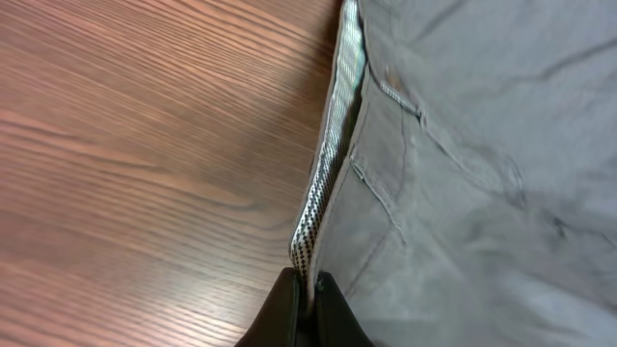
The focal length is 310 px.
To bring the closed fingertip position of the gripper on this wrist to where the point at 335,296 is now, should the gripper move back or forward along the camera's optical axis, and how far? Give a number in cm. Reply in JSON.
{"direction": "back", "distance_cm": 2.1}

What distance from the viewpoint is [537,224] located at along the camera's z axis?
28.5 cm

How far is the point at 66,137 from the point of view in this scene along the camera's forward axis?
0.882 feet

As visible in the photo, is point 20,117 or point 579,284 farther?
point 579,284

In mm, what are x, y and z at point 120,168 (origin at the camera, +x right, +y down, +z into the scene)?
(-167, -5, 276)

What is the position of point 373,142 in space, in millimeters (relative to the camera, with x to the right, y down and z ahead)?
(56, -28, 276)

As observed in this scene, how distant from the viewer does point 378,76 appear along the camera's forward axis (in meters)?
0.28

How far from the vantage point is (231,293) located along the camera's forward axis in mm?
299

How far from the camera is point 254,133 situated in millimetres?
286

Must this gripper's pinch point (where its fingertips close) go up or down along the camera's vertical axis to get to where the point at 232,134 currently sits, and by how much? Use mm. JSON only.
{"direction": "up", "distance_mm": 70}

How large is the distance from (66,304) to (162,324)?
87mm

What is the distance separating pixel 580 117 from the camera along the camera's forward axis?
28.4 cm

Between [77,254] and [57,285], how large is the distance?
1.33 inches

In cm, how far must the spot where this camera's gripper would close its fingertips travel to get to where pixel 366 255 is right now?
19.1

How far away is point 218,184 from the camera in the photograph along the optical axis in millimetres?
287

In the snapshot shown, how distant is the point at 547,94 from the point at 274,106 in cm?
24.9

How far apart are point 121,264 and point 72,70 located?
0.573 ft

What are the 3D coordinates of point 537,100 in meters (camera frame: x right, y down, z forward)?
(0.208, -0.067, 0.282)

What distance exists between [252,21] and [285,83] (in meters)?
0.06

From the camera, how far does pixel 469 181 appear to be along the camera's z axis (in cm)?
28.1

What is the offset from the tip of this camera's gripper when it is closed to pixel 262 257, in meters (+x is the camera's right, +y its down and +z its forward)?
(-0.044, 0.046, 0.203)

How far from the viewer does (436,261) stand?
282 millimetres

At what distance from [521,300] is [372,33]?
277mm
